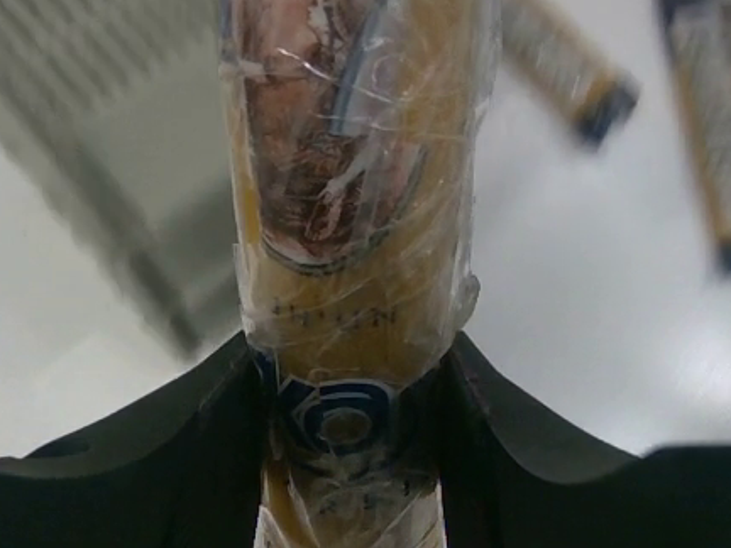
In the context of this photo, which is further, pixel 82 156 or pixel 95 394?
pixel 95 394

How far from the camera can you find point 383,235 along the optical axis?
90 millimetres

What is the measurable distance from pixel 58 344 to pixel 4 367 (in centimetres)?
3.6

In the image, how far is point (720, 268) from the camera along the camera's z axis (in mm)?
547

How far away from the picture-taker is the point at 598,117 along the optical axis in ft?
1.78

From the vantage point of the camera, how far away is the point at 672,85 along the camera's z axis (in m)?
0.61

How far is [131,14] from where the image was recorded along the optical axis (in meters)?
0.30

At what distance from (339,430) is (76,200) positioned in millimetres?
196

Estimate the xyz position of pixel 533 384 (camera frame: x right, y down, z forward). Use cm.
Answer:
(12.5, 8.2, 49.4)

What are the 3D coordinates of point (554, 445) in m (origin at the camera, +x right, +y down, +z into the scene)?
(0.022, 0.020, 0.077)

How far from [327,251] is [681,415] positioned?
0.49 meters

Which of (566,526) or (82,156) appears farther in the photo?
(82,156)

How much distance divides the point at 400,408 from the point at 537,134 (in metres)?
0.51

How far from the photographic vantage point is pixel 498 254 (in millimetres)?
526

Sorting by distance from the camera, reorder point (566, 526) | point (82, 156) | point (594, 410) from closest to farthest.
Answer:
point (566, 526) → point (82, 156) → point (594, 410)

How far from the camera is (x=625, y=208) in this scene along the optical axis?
0.56 meters

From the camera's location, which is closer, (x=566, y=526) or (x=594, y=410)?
(x=566, y=526)

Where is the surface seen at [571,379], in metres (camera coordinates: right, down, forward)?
(0.155, 0.079, 0.499)

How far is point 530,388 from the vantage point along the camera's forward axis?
49.3cm

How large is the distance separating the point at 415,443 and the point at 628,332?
452 millimetres

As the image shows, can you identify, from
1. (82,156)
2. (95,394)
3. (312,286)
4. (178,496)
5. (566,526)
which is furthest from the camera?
(95,394)

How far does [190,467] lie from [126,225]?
0.664 feet

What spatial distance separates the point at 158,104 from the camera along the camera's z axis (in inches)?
11.32
